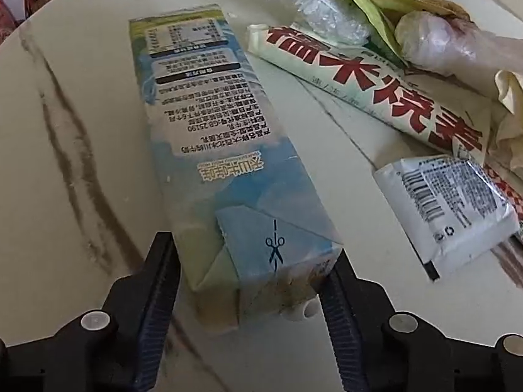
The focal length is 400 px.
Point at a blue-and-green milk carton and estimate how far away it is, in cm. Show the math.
Location: (219, 143)
Opposite edges: (158, 181), (294, 147)
Apparent size = sqrt((294 - 158)^2 + (181 - 147)^2) = 140 px
Real size ≈ 3.9 cm
Depth = focal length * real size / apparent size = 400 * 3.9 / 140 = 11.1 cm
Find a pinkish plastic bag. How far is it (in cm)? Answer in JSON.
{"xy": [465, 43], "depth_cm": 19.9}
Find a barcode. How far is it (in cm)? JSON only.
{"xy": [423, 191], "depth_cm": 17.1}
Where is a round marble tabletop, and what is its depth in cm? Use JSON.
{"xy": [5, 212], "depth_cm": 14.7}
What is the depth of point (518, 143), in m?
0.182
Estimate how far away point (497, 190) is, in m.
0.171
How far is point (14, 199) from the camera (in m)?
0.152
